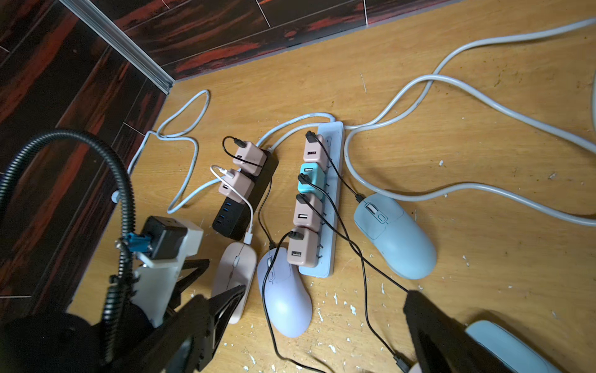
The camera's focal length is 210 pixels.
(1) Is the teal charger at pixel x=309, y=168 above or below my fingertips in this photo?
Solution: Above
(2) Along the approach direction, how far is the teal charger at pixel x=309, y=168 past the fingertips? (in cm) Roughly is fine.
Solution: ~20 cm
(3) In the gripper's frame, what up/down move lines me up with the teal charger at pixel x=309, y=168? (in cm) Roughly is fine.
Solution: Down 2 cm
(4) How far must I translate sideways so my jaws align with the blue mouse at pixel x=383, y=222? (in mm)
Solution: Right 96 mm
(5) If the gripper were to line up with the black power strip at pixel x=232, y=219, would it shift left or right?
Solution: Left
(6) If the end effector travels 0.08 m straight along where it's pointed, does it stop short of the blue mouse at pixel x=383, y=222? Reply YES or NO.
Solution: YES
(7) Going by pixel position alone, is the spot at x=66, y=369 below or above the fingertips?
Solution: Below
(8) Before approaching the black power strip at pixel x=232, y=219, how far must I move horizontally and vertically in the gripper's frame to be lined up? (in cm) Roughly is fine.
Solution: Left 12 cm, down 12 cm
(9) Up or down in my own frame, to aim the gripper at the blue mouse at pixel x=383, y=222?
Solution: Down
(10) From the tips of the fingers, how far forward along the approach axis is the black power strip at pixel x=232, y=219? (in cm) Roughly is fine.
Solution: ~23 cm
